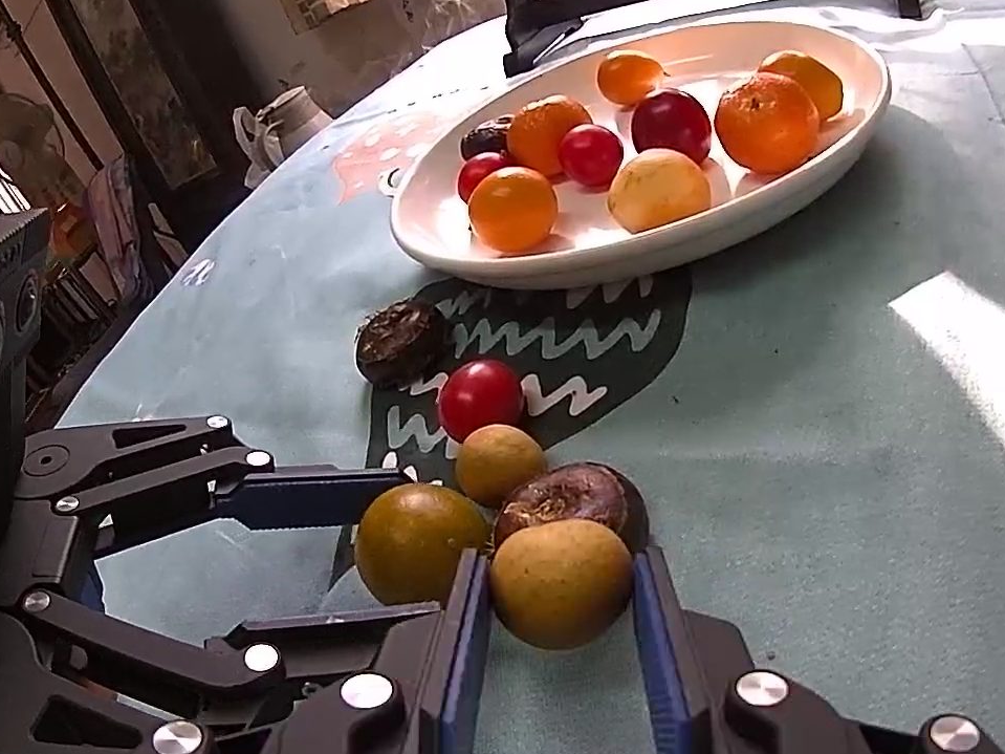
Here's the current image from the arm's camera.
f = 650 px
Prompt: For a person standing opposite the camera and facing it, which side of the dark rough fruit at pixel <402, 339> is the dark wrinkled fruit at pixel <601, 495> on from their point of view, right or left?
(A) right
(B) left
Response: B

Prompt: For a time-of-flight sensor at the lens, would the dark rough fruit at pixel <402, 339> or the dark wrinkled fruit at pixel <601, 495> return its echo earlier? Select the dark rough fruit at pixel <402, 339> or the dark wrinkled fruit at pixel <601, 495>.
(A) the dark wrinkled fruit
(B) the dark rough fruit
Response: A

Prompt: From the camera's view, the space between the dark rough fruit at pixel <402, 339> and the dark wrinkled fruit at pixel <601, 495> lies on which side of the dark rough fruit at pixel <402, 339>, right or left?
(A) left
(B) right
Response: B

